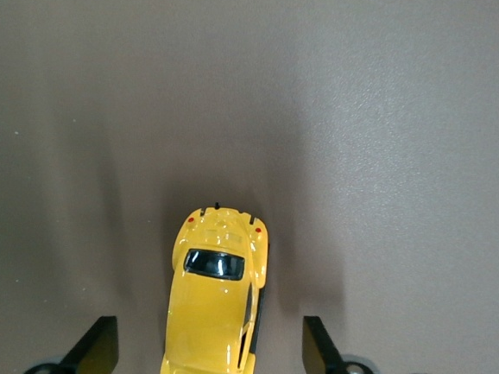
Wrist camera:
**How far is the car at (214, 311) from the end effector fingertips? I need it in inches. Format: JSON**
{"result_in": 1.0}

